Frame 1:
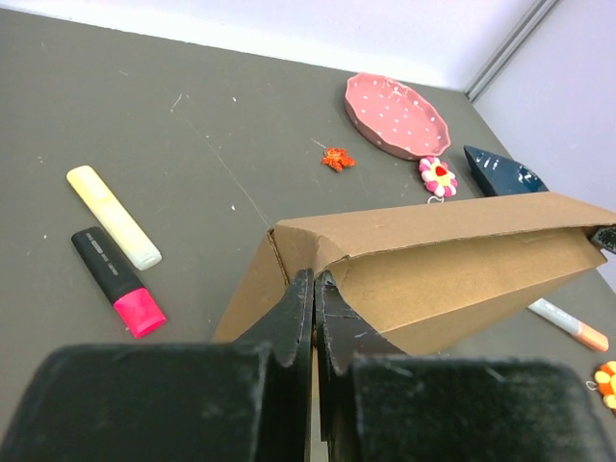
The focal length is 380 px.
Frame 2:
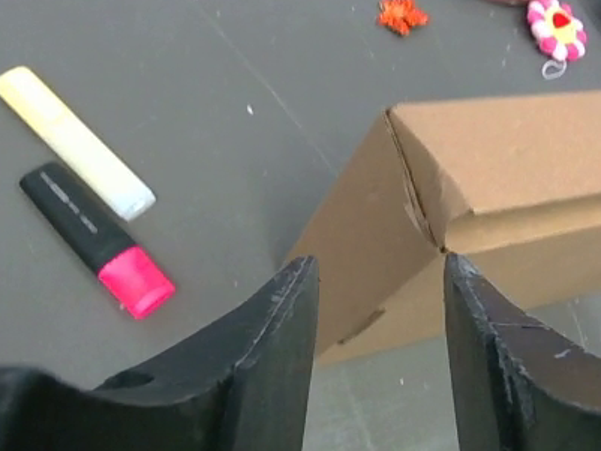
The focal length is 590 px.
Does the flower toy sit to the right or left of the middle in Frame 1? right
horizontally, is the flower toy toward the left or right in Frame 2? right
